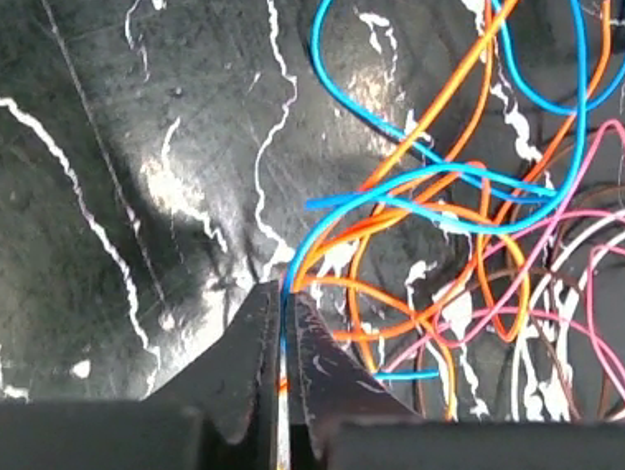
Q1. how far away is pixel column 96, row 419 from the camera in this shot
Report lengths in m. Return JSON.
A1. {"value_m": 0.034}

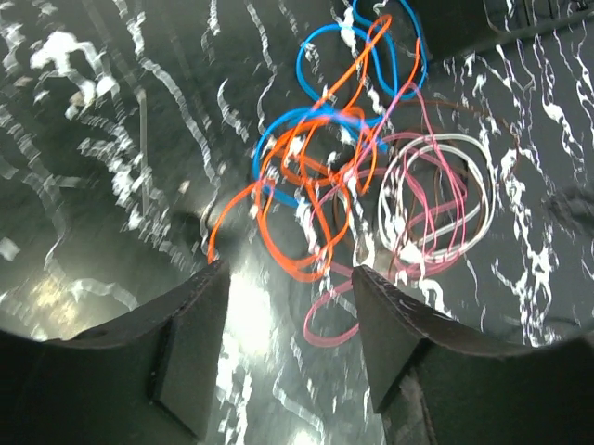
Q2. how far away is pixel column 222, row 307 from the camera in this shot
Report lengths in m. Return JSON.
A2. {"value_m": 0.135}

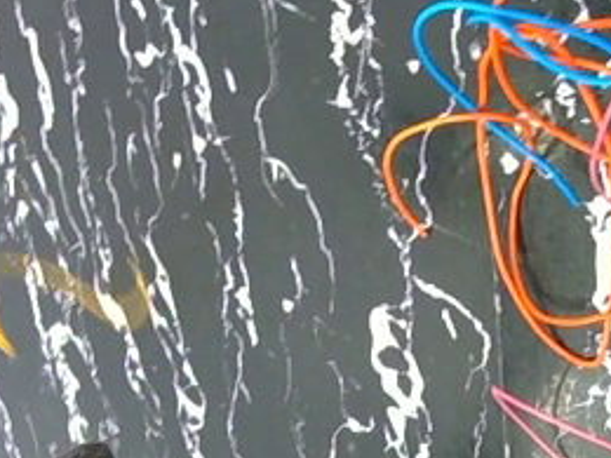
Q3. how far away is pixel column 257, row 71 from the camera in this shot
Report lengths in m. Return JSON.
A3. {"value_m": 0.376}

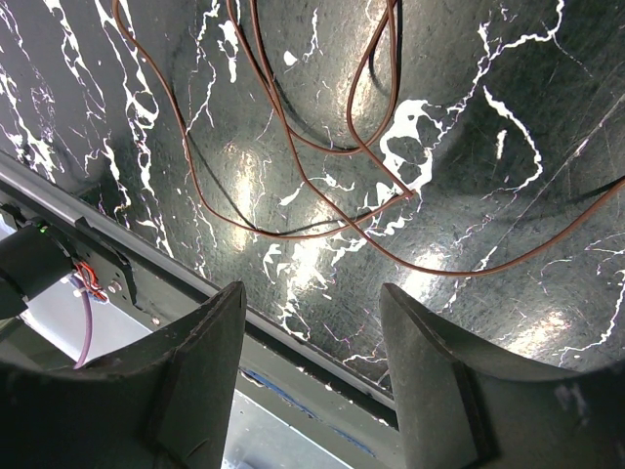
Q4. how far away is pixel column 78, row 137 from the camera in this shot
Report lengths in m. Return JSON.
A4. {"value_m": 0.279}

